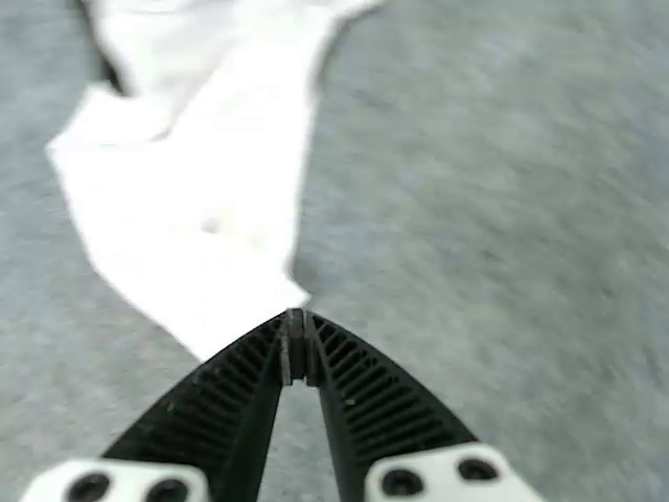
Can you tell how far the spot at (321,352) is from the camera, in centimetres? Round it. approx. 11 cm
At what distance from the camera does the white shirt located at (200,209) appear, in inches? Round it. approx. 10 in
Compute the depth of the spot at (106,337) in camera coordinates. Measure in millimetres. approx. 256 mm
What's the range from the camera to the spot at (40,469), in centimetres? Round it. approx. 27 cm
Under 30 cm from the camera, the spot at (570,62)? yes
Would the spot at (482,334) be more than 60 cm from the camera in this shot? no
